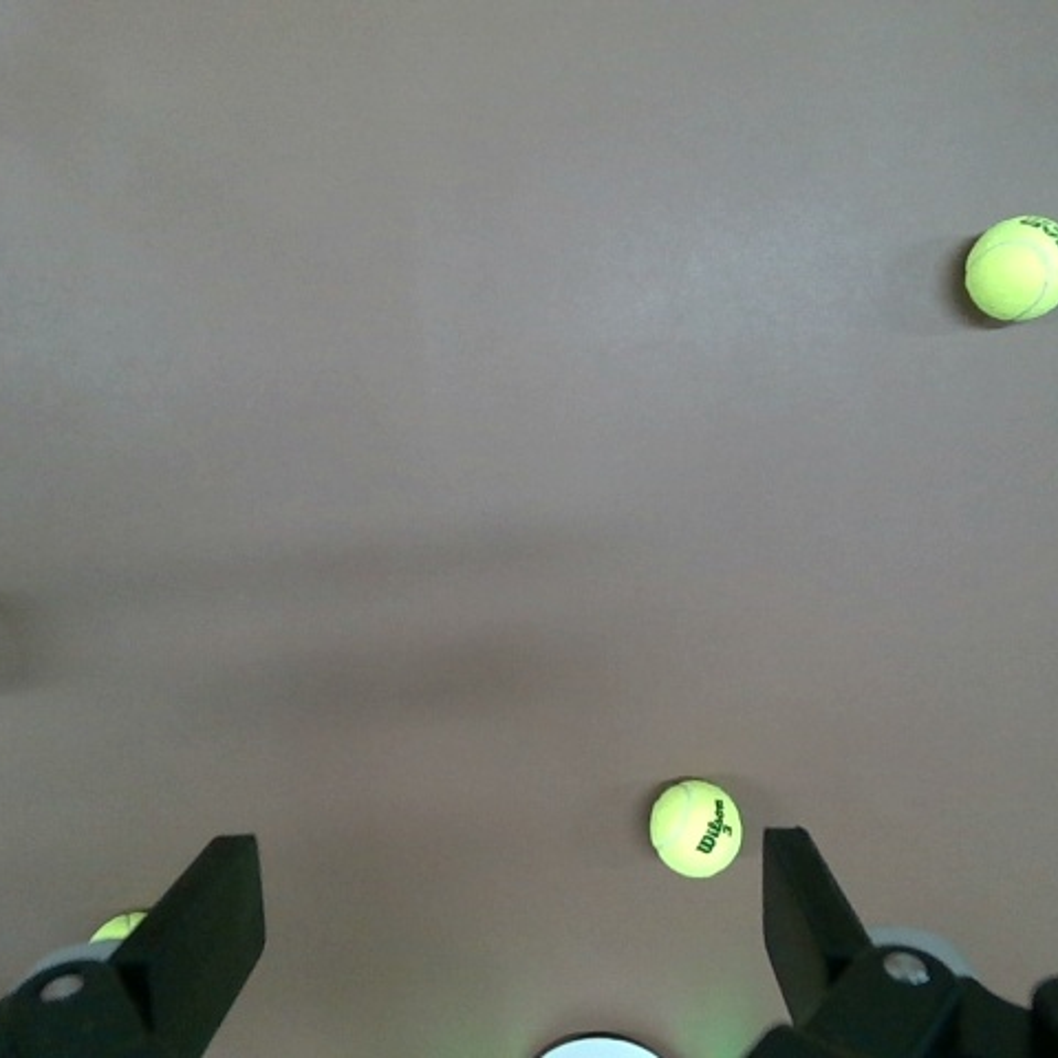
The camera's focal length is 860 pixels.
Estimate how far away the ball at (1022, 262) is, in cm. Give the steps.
Actual span ≈ 6.5 cm
Opposite edges: (1022, 217), (1022, 320)
Span in the image = 320 − 217 = 103 px
Distance from the camera = focal length × actual span / span in the image = 860 × 6.5 / 103 = 54.3 cm
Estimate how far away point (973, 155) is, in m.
0.585
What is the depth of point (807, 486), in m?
0.627
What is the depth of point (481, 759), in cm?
67.3
